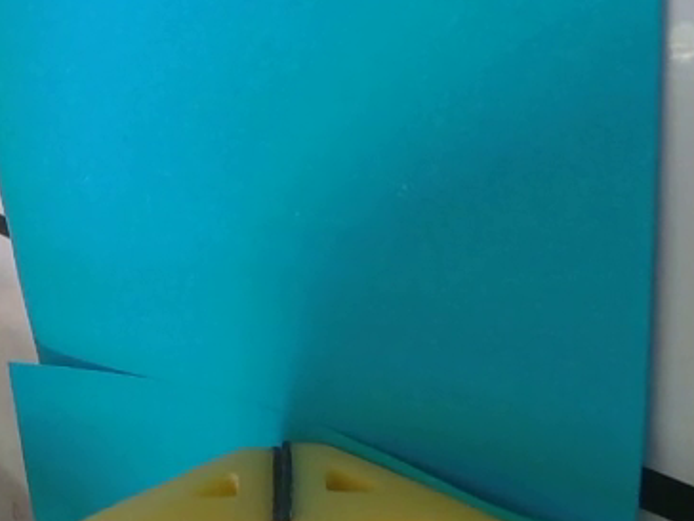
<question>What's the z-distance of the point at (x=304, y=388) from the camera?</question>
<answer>3.6 inches from the camera.</answer>
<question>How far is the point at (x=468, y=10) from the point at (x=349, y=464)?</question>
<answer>Estimated: 1.9 inches.</answer>
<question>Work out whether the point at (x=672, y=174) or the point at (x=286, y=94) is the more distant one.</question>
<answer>The point at (x=286, y=94).</answer>
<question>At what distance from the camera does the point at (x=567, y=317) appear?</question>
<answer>About 2.7 inches from the camera.</answer>
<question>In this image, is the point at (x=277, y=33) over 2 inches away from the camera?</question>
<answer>yes</answer>
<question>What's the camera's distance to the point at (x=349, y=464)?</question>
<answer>3.3 inches from the camera.</answer>
